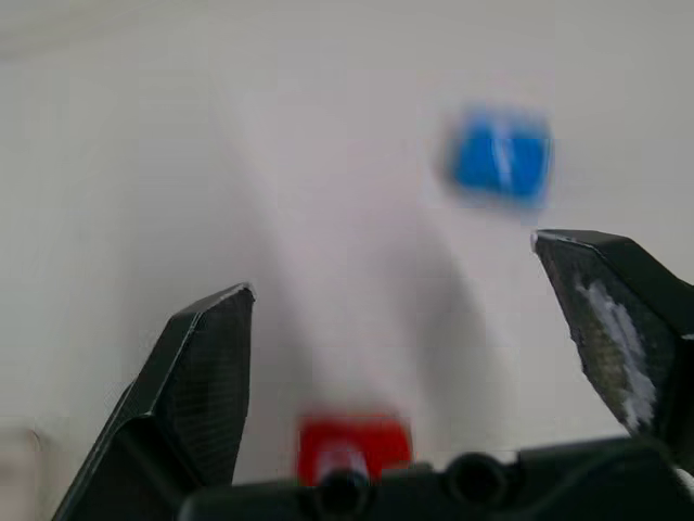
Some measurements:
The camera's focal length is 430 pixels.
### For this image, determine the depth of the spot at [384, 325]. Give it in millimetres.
The camera is 132 millimetres from the spot at [384, 325].

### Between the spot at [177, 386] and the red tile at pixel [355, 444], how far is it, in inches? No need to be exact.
Straight line: 2 inches.

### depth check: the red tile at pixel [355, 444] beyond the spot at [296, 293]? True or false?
False.

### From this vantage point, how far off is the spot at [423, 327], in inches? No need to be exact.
Roughly 5 inches from the viewpoint.

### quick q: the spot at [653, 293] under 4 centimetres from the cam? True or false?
False.

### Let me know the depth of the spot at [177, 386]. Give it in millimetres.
Maybe 66 millimetres.

